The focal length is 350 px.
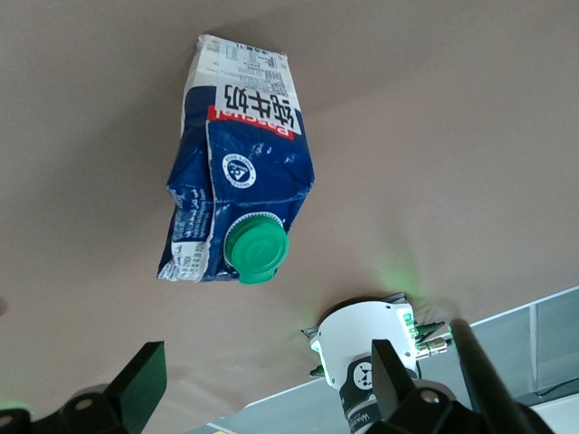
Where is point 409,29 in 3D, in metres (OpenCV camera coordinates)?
(0.103, -0.165, 0.303)

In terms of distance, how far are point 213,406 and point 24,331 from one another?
1.425 feet

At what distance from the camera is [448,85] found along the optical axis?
1.126ft

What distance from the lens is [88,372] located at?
2.007ft

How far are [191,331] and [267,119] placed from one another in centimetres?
47.0

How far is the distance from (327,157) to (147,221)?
8.66 inches

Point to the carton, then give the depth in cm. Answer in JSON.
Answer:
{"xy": [239, 172], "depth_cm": 16.3}

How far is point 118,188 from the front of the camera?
371 mm

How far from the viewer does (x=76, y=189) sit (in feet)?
1.198

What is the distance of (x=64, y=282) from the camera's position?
0.454 m

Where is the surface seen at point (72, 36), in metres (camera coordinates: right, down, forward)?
(-0.172, -0.143, 0.273)

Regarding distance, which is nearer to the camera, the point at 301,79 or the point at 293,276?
the point at 301,79

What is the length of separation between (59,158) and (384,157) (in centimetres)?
33.6

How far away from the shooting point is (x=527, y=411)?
94 millimetres

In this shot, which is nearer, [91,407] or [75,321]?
[91,407]

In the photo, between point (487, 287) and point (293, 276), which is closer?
point (293, 276)

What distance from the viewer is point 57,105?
0.306m

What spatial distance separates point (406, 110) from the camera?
35.6cm
